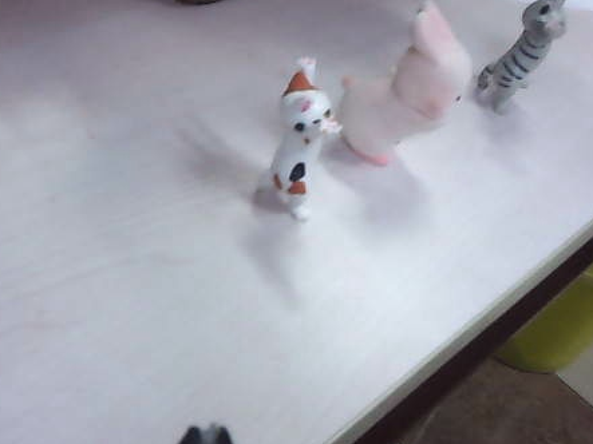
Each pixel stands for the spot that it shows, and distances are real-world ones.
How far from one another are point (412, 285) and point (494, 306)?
29mm

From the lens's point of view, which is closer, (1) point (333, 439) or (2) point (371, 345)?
(1) point (333, 439)

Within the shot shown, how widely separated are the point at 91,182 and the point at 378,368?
136mm

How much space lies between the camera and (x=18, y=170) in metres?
0.247

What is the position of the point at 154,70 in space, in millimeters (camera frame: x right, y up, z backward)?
(-71, 76, -300)

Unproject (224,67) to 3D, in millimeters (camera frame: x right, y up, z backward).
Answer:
(-37, 79, -306)

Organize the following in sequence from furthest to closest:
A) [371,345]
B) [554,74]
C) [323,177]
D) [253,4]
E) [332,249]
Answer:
[253,4] → [554,74] → [323,177] → [332,249] → [371,345]

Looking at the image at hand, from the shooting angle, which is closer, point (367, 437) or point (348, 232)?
point (367, 437)

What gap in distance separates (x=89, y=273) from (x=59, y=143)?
0.240 ft

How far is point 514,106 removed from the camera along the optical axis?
30.5 cm

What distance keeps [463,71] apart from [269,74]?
107mm

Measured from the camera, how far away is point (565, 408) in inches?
37.78

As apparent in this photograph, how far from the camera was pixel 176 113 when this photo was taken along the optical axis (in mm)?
279

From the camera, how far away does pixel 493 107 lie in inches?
11.93

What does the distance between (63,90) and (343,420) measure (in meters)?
0.199

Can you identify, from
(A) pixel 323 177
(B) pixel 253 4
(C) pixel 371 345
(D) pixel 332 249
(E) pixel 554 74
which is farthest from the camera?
(B) pixel 253 4

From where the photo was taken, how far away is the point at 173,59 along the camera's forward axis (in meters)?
0.307

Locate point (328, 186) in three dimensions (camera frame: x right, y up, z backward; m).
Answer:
(0.014, 0.015, -0.257)

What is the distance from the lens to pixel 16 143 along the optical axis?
0.843ft

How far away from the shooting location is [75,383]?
0.625ft

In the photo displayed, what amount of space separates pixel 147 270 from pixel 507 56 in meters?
0.194

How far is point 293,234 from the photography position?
238 millimetres
